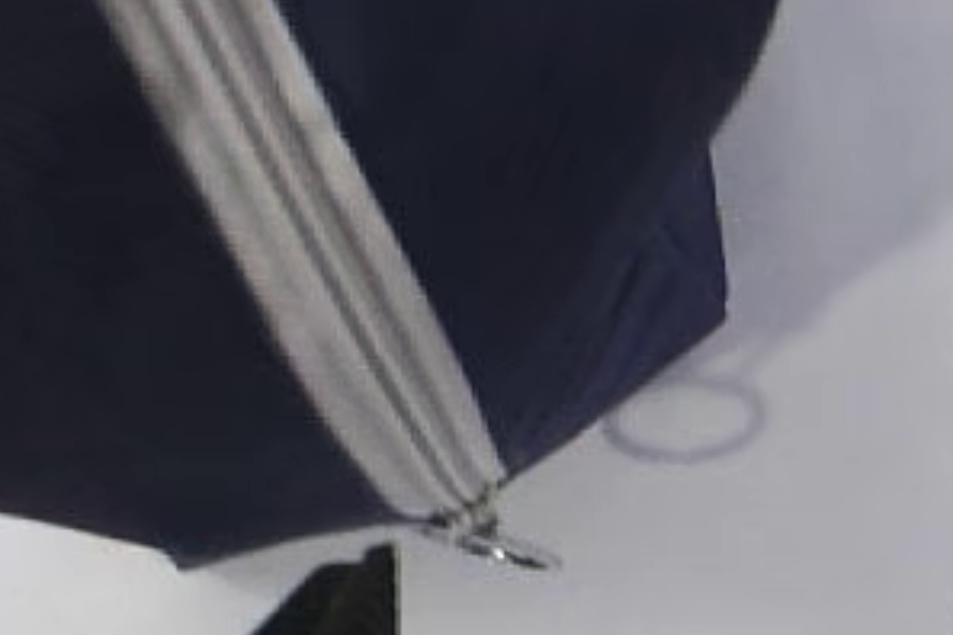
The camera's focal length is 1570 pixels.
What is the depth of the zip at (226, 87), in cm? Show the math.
Physical size ≈ 1.4 cm
Opposite edges: (158, 120), (300, 52)
Apparent size = √((300 − 158)² + (120 − 52)²) = 157 px
Distance = focal length × physical size ÷ apparent size = 1570 × 1.4 ÷ 157 = 14.0 cm
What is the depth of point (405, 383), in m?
0.168
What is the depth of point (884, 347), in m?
0.362
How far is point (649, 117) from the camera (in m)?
0.164
